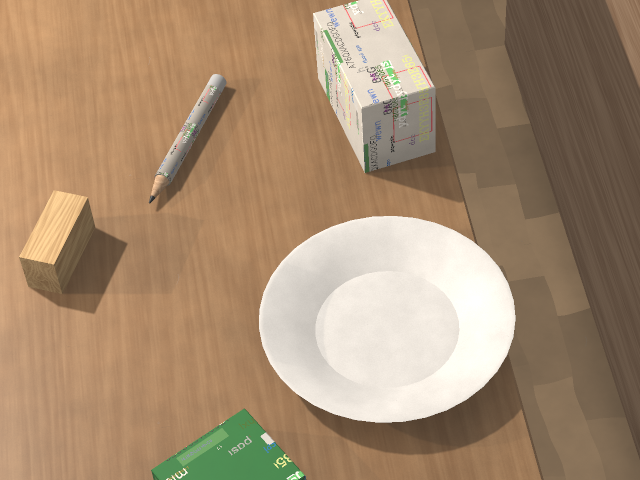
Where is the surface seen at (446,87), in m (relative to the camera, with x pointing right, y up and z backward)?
(0.189, 0.228, -2.518)

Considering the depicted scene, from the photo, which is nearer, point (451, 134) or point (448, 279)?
point (448, 279)

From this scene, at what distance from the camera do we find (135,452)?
1.20m

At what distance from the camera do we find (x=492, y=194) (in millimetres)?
2382

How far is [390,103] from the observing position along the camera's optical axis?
1304mm

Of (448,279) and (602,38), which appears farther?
(602,38)

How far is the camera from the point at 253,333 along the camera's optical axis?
4.141ft

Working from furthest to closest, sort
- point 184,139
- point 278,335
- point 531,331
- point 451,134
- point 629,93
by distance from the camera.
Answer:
point 451,134
point 531,331
point 629,93
point 184,139
point 278,335

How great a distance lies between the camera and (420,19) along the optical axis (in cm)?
261.4

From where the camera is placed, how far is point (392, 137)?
133.5cm

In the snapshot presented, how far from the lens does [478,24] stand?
8.529 ft

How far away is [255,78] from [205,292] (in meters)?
0.23

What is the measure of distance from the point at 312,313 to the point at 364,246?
0.231 ft

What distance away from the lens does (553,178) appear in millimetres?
2358

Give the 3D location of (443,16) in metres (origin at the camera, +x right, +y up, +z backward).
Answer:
(0.192, 0.348, -2.615)

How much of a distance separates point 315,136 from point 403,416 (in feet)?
0.97

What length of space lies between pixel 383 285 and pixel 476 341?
3.53 inches
